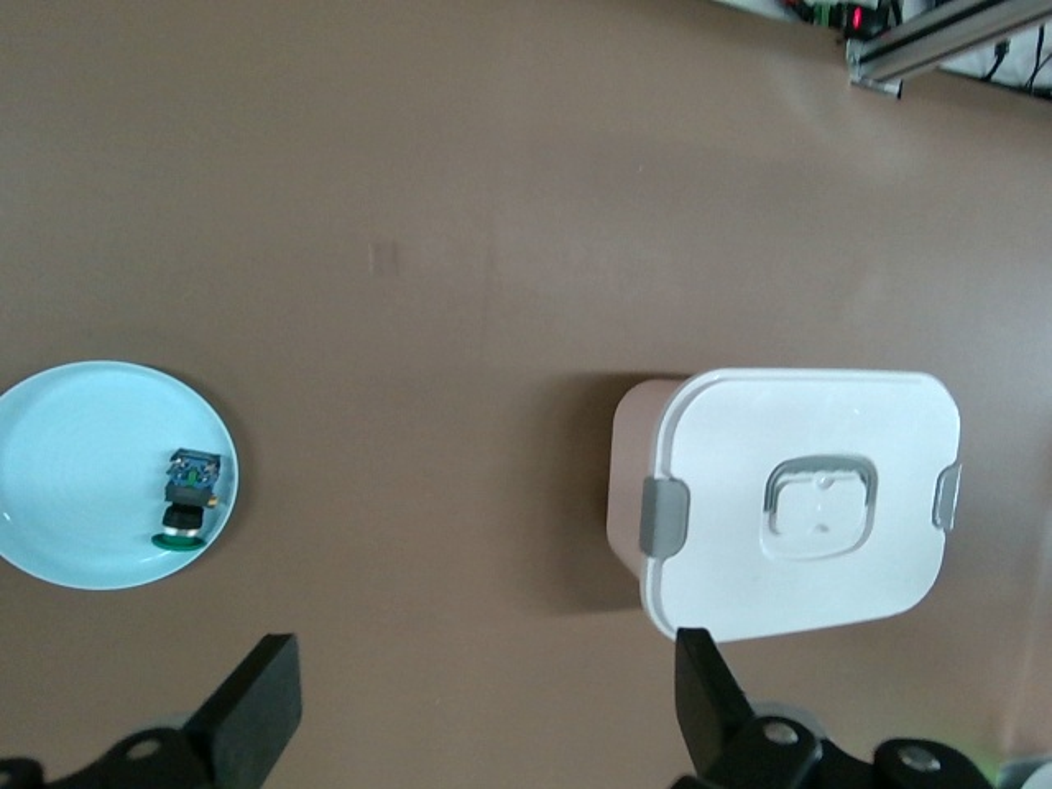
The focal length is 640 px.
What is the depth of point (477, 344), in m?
0.59
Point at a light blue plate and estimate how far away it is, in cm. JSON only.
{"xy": [89, 428], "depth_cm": 50.0}
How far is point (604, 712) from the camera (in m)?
0.70
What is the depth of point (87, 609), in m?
0.52
